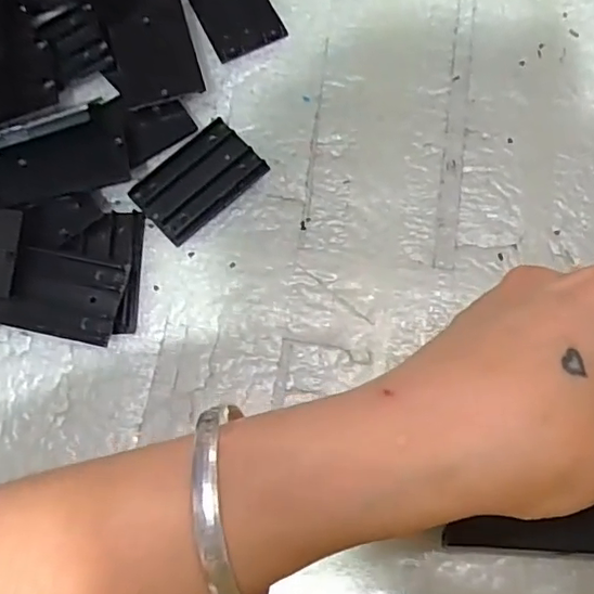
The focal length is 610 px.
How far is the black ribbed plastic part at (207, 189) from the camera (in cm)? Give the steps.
Edges: (150, 221), (245, 142)
True span ≈ 5.6 cm
Span in the image = √((245 - 150)² + (221 - 142)²) = 124 px
Depth = focal length × true span / span in the image = 610 × 5.6 / 124 = 27.5 cm
